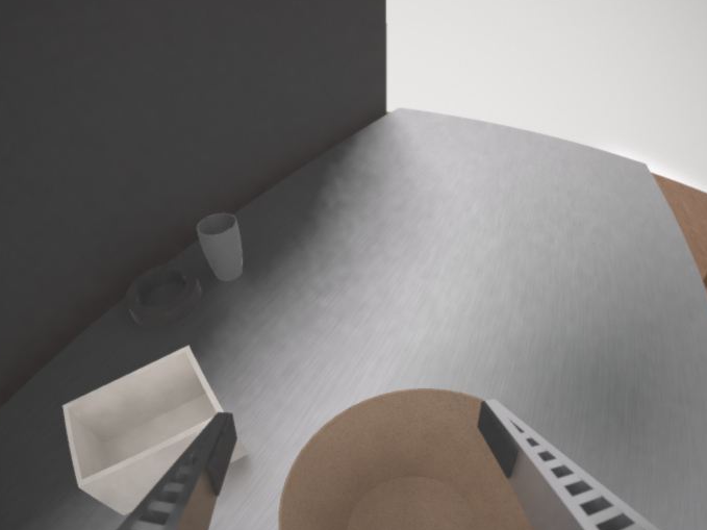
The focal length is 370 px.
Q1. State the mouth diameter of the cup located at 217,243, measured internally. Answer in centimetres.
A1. 5.3 centimetres

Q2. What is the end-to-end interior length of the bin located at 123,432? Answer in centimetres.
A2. 13.2 centimetres

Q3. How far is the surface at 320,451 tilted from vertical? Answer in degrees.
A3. 17°

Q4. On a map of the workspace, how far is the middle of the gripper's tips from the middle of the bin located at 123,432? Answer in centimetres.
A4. 19.8 centimetres

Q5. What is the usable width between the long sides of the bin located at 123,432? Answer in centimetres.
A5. 7.9 centimetres

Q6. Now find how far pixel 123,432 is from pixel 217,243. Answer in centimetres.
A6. 26.0 centimetres

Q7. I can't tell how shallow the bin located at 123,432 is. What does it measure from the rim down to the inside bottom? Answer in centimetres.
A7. 7.0 centimetres

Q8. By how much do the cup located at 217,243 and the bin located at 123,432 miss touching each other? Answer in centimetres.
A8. 17.3 centimetres

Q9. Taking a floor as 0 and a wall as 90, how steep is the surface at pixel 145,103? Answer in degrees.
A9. 90°

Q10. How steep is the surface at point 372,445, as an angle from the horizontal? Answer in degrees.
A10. 65°

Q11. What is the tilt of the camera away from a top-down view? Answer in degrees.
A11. 52°

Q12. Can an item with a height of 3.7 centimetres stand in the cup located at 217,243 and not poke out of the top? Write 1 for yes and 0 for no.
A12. 1

